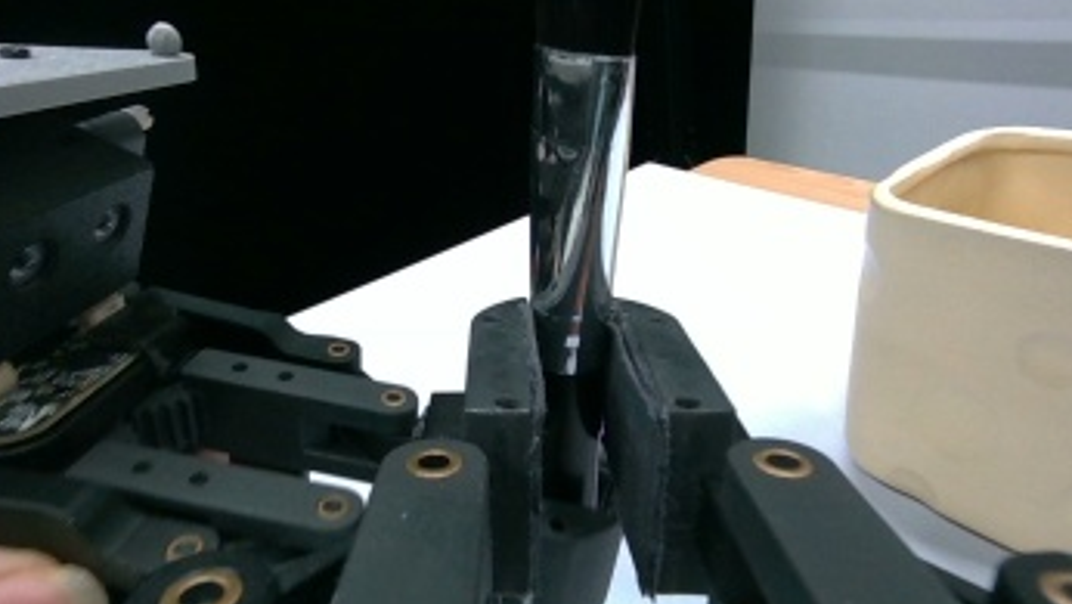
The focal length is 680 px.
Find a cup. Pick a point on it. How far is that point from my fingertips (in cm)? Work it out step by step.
Where the fingertips would meet: at (566, 354), depth ≈ 11.2 cm
Cup: at (1008, 379), depth ≈ 18.3 cm
Forward = object depth - fingertip depth = 18.3 - 11.2 = 7.1 cm
Right of the fingertips ≈ 12.7 cm
Down from the fingertips ≈ 1.1 cm
Total distance = √(forward² + right² + down²) = √(7.1² + 12.7² + 1.1²) = 14.6 cm
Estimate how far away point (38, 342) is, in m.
0.13
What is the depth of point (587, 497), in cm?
10.3
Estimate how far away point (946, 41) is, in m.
1.26
